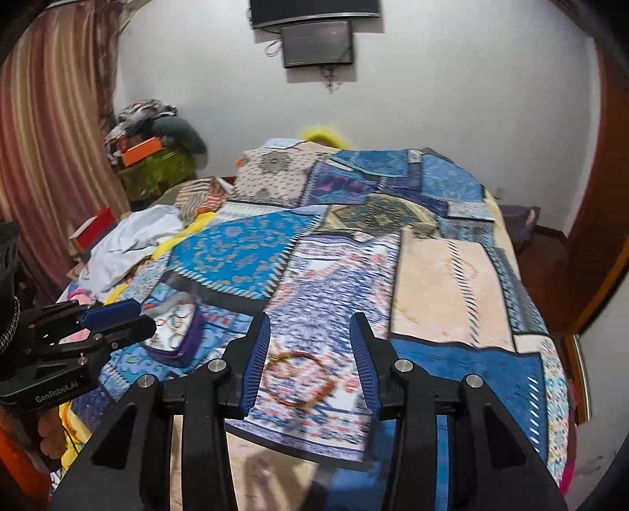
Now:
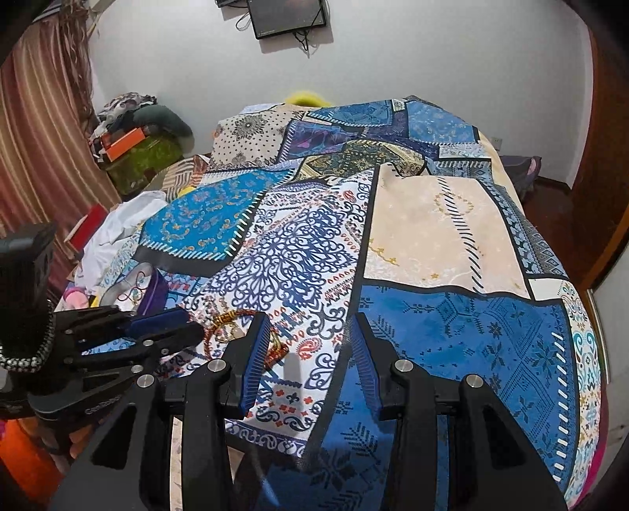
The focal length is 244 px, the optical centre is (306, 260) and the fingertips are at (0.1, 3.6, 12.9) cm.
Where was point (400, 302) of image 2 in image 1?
[419, 353]
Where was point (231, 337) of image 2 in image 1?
[288, 373]
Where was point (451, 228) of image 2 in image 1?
[458, 292]
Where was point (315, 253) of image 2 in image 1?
[354, 309]
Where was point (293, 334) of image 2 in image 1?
[340, 374]
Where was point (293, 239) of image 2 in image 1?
[337, 295]
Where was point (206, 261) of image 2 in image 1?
[243, 298]
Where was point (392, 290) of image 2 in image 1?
[413, 343]
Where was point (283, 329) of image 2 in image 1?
[332, 369]
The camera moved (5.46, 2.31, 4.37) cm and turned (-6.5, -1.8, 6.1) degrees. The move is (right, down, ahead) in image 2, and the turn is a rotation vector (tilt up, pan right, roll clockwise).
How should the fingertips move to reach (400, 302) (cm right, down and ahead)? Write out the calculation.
Match in image 1: (419, 353)
Lens distortion: too large to triangulate
Estimated depth ≈ 16.0 cm
Right of the camera ≈ 6.6 cm
Down from the camera ≈ 3.0 cm
Offset = (right, down, depth) - fingertips = (6.6, 3.0, 16.0) - (0.1, 3.6, 12.9) = (6.5, -0.6, 3.1) cm
Between the fingers? no
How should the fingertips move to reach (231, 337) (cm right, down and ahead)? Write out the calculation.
Match in image 1: (288, 373)
Lens distortion: small
With the camera's turn undone = (288, 373) rotated by (6.5, 1.8, -6.1) degrees = (306, 342)
Shift in x = 306 - 231 = 75 px
Pixels from centre = 306 - 306 = 0 px
Depth = (focal length * move right - pixels from centre * move ahead) / shift = (244 * 5.46 - 0 * 4.37) / 75 = (1332.24 - 0) / 75 = 1332.24 / 75 = 17.8 cm
Right of the camera ≈ -5.8 cm
Down from the camera ≈ 6.0 cm
Offset = (right, down, depth) - fingertips = (-5.8, 6.0, 17.8) - (0.1, 3.6, 12.9) = (-5.9, 2.4, 4.9) cm
Between the fingers? no
